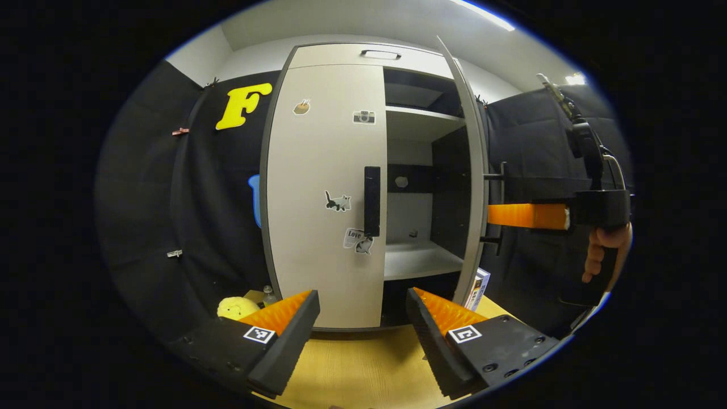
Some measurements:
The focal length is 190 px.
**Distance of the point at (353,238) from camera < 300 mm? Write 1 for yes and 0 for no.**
0

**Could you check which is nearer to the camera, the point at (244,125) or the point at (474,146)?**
the point at (474,146)

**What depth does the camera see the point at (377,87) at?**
352 mm

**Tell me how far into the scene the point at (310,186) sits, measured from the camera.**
360 mm

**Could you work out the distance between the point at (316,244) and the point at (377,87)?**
445 mm

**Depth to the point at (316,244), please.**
373 mm

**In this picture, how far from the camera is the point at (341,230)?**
375 mm

